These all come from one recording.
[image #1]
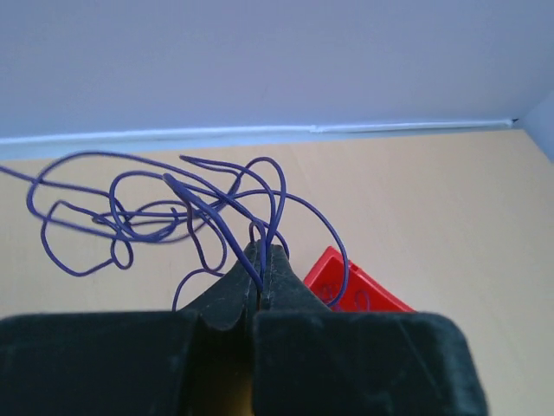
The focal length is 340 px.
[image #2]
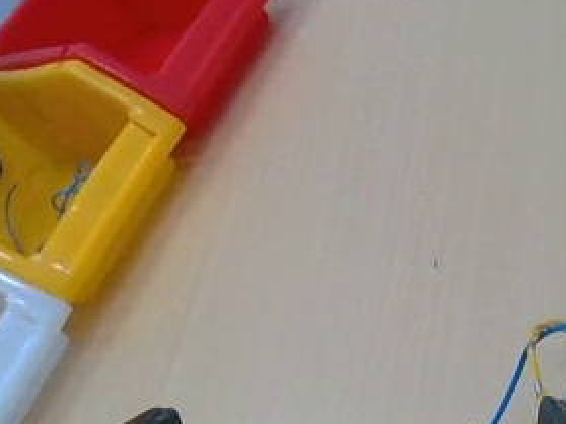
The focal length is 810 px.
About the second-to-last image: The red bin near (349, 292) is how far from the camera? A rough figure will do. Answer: Its depth is about 365 mm.
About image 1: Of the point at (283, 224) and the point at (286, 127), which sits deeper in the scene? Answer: The point at (286, 127) is the farther one.
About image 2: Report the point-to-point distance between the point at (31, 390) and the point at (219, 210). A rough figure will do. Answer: Approximately 134 mm.
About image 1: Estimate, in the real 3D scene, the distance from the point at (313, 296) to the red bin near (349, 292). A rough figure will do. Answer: Roughly 292 mm in a straight line.
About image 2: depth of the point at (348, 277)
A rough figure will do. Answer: The point at (348, 277) sits about 352 mm away.
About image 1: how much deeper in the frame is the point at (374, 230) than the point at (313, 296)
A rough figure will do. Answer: 403 mm.
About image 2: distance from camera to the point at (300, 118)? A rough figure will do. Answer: Approximately 448 mm.
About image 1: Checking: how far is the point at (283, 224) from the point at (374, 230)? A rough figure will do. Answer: ~138 mm
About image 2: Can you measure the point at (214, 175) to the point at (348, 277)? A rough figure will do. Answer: Somewhere around 139 mm.
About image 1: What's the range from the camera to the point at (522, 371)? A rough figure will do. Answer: I'd say 436 mm.
